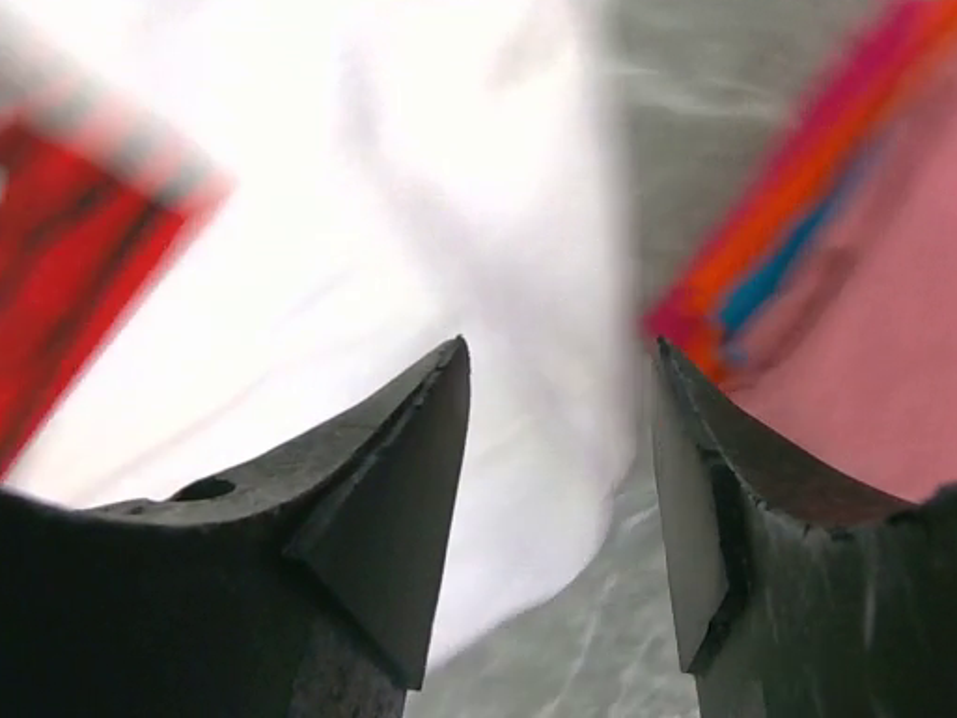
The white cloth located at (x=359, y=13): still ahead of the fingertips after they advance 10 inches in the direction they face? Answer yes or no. no
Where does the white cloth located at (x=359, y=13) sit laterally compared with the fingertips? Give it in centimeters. left by 7.1
